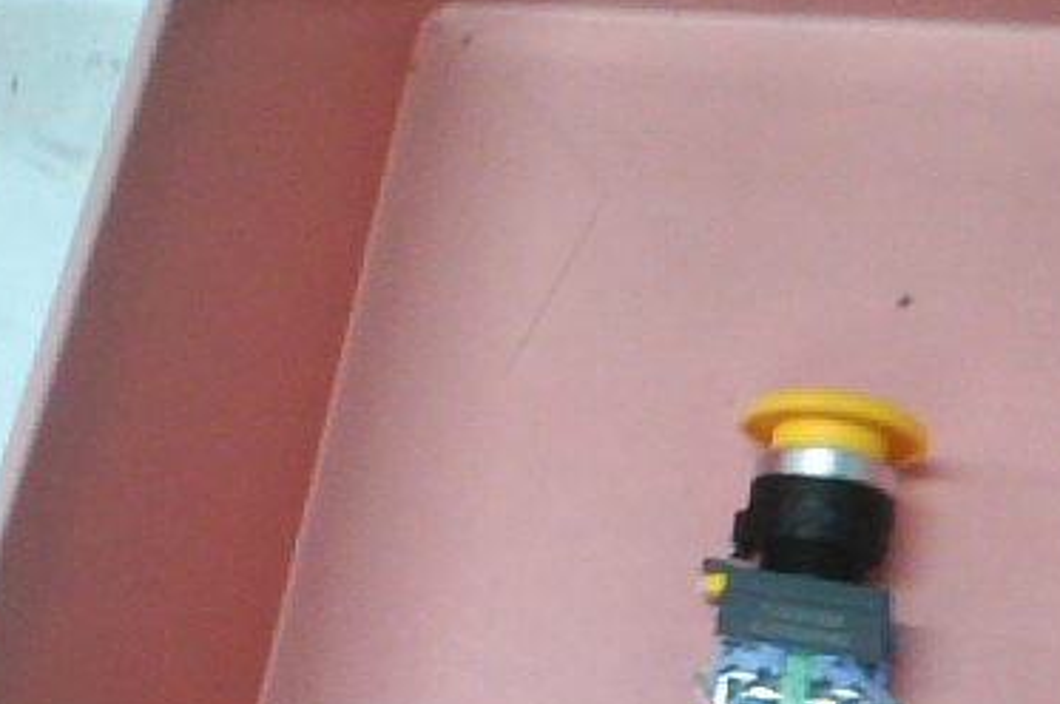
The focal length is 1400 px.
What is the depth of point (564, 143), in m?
0.356
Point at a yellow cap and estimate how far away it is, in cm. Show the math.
Pixel: (802, 418)
Edge pixels: (746, 410), (926, 435)
Span in pixels = sqrt((926 - 746)^2 + (435 - 410)^2) = 182 px
Real span ≈ 3.7 cm
Depth = focal length * real span / span in pixels = 1400 * 3.7 / 182 = 28.5 cm
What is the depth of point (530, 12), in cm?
36.1
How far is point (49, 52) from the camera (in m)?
0.387
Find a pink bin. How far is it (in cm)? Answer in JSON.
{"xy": [498, 180], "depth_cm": 35.5}
